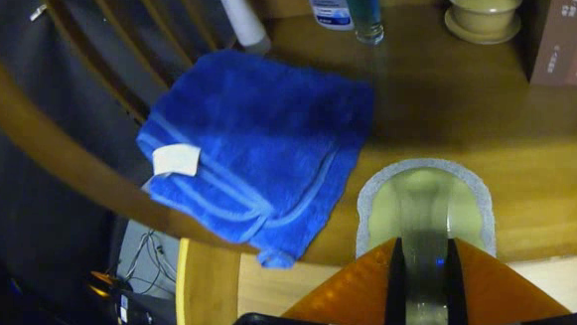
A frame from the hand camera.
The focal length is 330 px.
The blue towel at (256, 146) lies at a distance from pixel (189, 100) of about 3.6 inches.
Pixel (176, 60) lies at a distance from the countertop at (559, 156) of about 15.5 inches.
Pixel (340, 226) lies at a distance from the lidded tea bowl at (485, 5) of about 10.7 inches.
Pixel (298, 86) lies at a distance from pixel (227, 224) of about 5.6 inches.
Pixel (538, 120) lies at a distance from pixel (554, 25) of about 4.0 inches.
